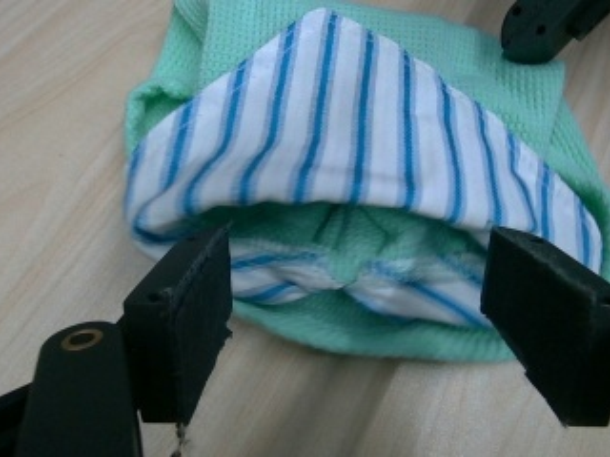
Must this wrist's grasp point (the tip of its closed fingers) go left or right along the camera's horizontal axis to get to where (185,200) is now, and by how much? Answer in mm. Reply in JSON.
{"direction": "left", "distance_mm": 43}

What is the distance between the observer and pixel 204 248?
8.2 centimetres

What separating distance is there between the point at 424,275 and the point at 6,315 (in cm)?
12.7

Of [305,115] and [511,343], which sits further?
[305,115]

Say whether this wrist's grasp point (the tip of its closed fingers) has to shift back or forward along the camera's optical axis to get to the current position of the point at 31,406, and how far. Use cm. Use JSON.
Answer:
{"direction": "back", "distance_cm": 6.1}

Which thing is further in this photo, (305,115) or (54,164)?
(54,164)

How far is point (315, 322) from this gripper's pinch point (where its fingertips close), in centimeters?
2.9

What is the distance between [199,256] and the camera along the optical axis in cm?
7.9

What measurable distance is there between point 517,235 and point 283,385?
82 millimetres

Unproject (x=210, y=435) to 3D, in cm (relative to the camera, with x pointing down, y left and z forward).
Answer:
(6.1, 2.8, 12.2)

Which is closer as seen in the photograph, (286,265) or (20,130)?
(286,265)

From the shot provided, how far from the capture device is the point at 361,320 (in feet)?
0.422

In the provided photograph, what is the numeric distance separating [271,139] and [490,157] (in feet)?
0.198

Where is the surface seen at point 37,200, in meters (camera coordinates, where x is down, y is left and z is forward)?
(-0.010, 0.093, 0.146)

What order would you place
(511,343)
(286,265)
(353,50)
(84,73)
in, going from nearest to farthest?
(511,343), (286,265), (353,50), (84,73)

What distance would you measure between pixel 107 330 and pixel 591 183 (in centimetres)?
14.7

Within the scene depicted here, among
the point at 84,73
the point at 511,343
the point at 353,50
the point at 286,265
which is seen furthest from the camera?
the point at 84,73

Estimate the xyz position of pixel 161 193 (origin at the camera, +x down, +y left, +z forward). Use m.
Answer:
(-0.009, 0.036, 0.105)

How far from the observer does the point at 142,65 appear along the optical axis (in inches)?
6.69

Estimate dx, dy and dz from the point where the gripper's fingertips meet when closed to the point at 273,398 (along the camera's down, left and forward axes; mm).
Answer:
(44, 24, 13)

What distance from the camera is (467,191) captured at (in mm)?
100

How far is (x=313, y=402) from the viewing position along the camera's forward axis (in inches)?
4.97

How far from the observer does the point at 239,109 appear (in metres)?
0.115

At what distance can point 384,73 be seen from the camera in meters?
0.121

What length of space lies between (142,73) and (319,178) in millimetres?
110

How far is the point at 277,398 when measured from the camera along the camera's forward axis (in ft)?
0.414

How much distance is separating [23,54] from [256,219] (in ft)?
0.439
